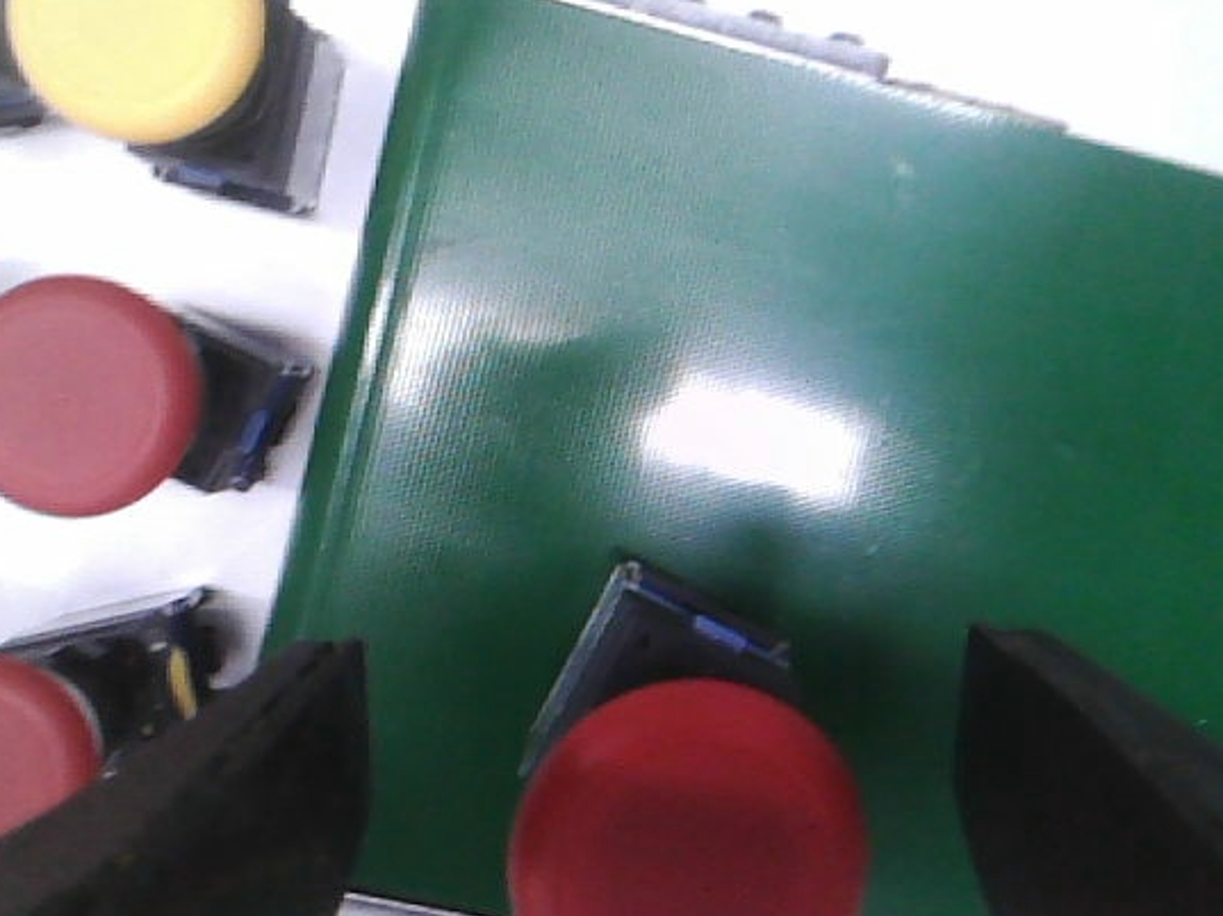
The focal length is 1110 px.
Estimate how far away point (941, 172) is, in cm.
18.9
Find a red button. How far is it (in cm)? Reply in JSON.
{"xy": [688, 853], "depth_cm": 11.8}
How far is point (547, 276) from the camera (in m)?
0.186
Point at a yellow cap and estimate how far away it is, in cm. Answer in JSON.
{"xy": [142, 46], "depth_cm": 17.5}
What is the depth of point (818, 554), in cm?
19.3
